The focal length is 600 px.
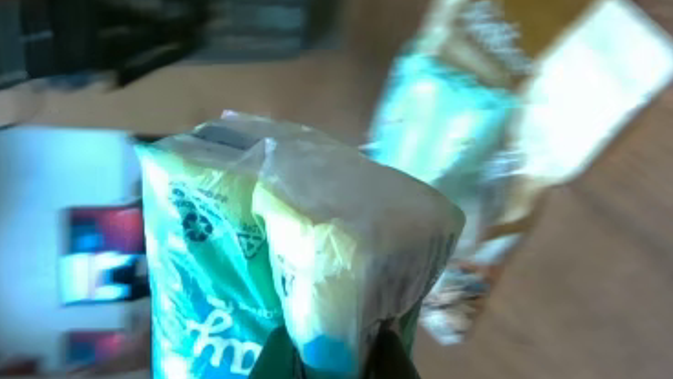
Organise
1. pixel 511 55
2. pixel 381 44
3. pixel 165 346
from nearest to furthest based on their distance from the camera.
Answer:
pixel 165 346
pixel 511 55
pixel 381 44

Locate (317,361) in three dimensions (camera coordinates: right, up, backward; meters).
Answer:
(-0.003, -0.023, -0.083)

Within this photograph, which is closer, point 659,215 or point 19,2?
point 659,215

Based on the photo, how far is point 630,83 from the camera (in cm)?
22.8

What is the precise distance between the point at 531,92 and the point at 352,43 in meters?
0.32

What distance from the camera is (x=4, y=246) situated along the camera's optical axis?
8.203ft

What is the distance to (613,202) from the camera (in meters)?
0.25

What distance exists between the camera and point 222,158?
0.11 metres

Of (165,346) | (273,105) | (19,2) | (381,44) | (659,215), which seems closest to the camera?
(165,346)

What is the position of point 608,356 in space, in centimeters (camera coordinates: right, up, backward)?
(11.4, -6.9, -25.0)

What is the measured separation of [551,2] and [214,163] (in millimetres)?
208

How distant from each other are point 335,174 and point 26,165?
265.2 centimetres

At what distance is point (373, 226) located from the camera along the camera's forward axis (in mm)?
88

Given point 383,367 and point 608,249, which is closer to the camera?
point 383,367

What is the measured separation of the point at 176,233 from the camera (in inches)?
4.32

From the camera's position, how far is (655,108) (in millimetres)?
224

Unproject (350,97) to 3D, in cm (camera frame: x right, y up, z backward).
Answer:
(1.4, 8.7, -55.8)

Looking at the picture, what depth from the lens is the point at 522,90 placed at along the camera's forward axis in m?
0.27

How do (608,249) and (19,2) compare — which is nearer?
(608,249)

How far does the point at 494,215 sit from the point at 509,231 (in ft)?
0.04

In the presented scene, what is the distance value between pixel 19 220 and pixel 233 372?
270.8 centimetres

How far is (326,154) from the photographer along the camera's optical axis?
4.25 inches

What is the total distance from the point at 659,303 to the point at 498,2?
0.15m
